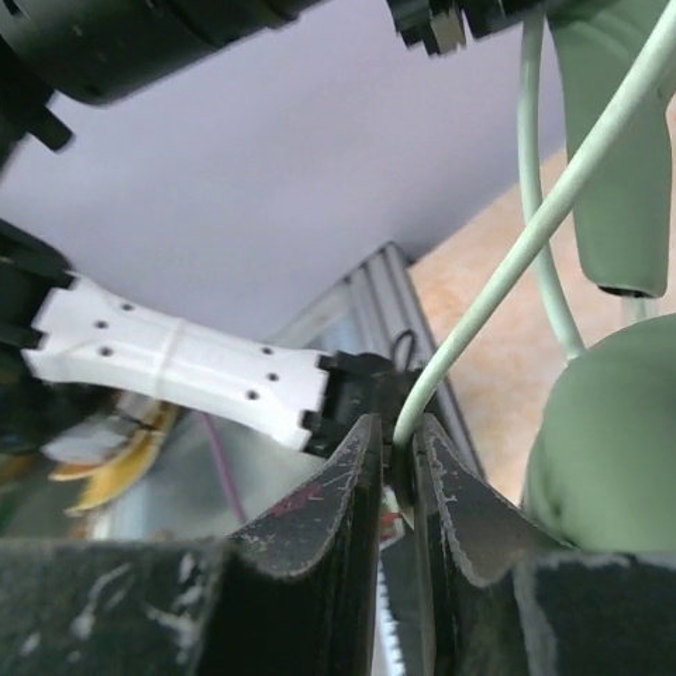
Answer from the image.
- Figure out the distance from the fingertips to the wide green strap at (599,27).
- The wide green strap at (599,27) is 0.117 m away.
